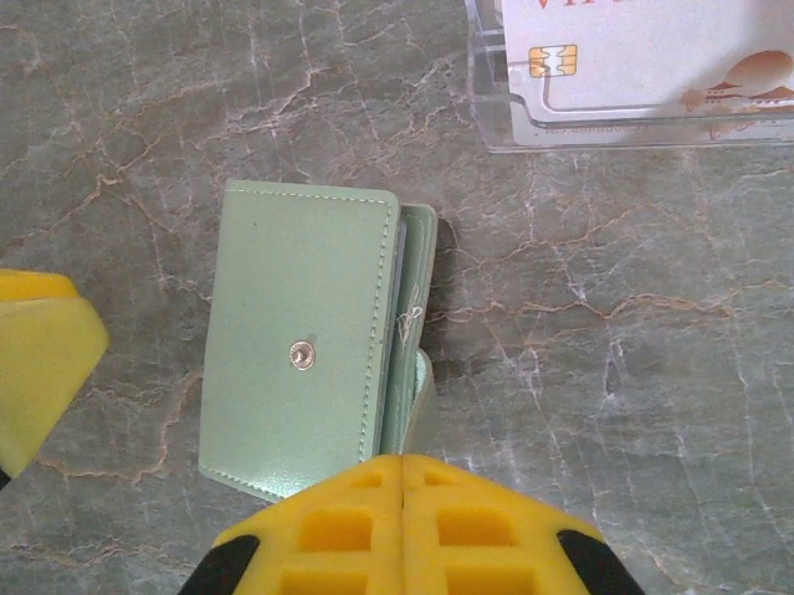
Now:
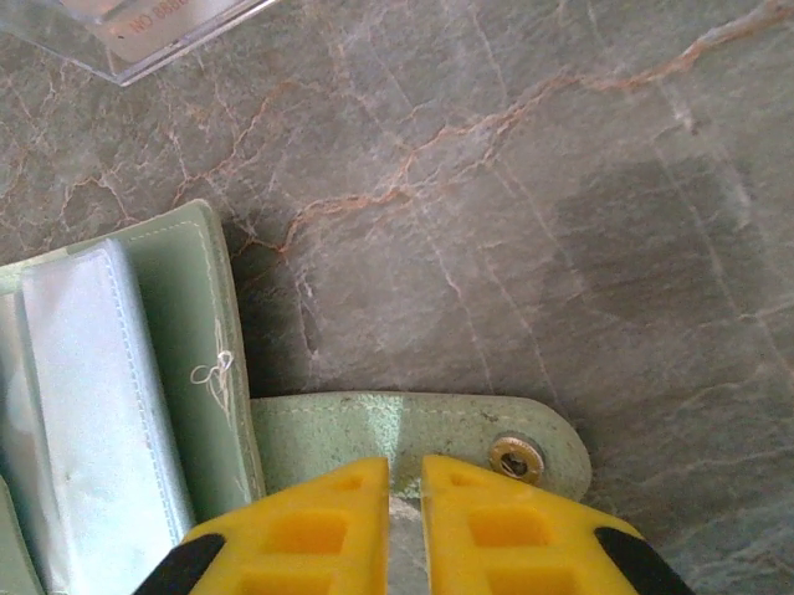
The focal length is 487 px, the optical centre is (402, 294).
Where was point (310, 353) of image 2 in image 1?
[606, 393]
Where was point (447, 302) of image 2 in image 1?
[734, 389]
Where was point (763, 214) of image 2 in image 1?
out of view
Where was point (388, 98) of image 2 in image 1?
[732, 247]
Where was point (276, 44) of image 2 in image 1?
[650, 176]
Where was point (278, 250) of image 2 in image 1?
[603, 316]
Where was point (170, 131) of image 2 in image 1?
[528, 201]
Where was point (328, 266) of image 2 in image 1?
[643, 340]
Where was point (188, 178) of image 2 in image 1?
[533, 240]
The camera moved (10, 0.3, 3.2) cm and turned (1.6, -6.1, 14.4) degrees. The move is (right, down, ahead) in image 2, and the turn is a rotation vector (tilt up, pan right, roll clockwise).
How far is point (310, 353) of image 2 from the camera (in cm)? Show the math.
Same point in image 1: (606, 393)
Lens distortion: small
Without the rotation = (606, 393) rotated by (-1.6, 6.1, -14.4) degrees = (692, 349)
Shift in x = 692 - 310 = 382 px
Pixels from centre = 692 - 402 = 290 px
Depth = (focal length * move right - pixels from centre * move ahead) / shift = (487 * 10 - 290 * 3.2) / 382 = (4870 - 928) / 382 = 3942 / 382 = 10.3 cm
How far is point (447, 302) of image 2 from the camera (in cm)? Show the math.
Same point in image 1: (734, 389)
Lens distortion: small
Without the rotation = (734, 389) rotated by (-1.6, 6.1, -14.4) degrees = (834, 312)
Shift in x = 834 - 447 = 387 px
Pixels from centre = 834 - 402 = 432 px
Depth = (focal length * move right - pixels from centre * move ahead) / shift = (487 * 10 - 432 * 3.2) / 387 = (4870 - 1382.4) / 387 = 3487.6 / 387 = 9.0 cm
